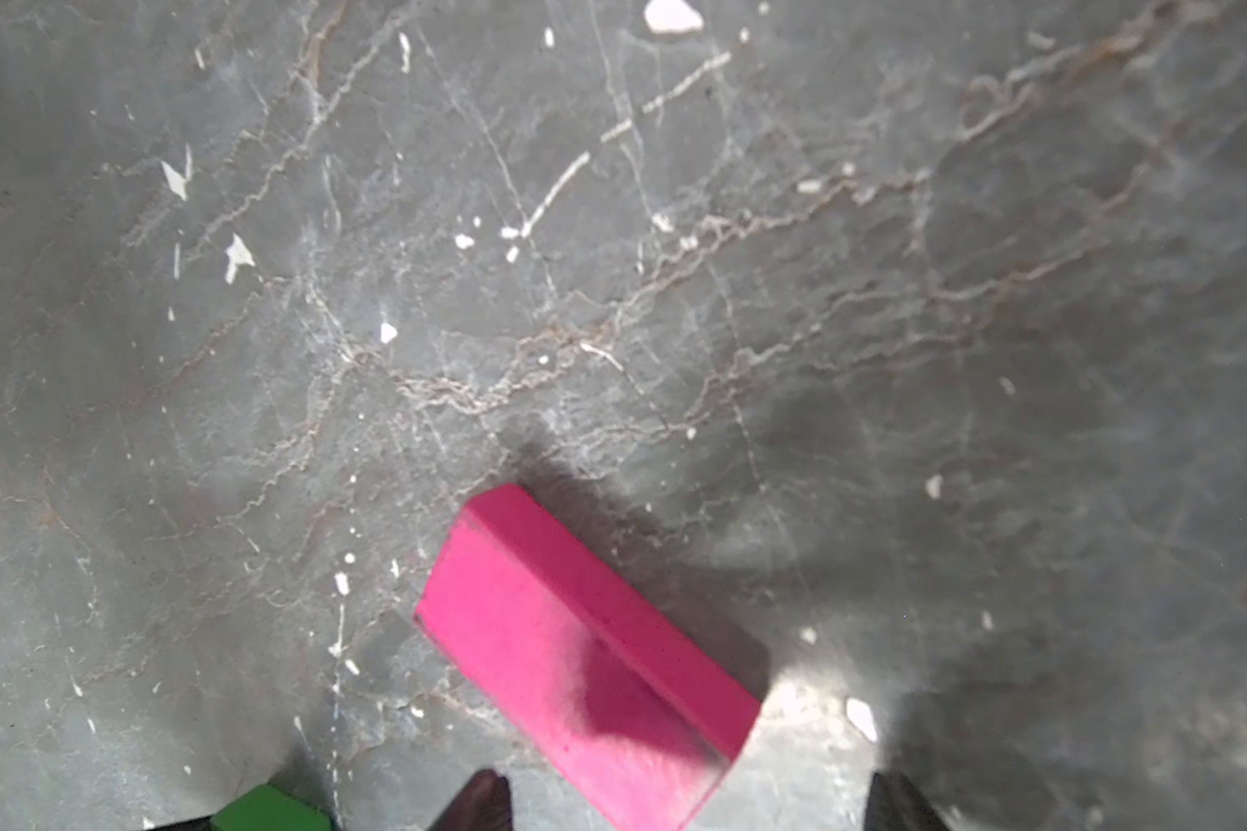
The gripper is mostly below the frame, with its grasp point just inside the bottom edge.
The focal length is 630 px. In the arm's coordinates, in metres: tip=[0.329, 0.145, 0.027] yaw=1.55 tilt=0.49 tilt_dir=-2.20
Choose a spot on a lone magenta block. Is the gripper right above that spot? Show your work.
Lone magenta block: at (589, 665)
Where the gripper would land: (704, 791)
Offset right in the picture ≈ -0.020 m
Offset up in the picture ≈ 0.016 m
Picture right, in the arm's axes = (cos(yaw), sin(yaw)) = (cos(1.55), sin(1.55)) = (0.021, 1.000)
Picture up, in the arm's axes = (-sin(yaw), cos(yaw)) = (-1.000, 0.021)
Move = offset right × picture right + offset up × picture up = -0.020 × (0.021, 1.000) + 0.016 × (-1.000, 0.021) = (-0.016, -0.020) m
New position = tip + move = (0.329, 0.145) + (-0.016, -0.020) = (0.313, 0.125) m
Distance to move = √((-0.016)² + (-0.020)²) = 0.026 m
Lined up (within 0.02 m)? 0.026 ≥ 0.02, so no
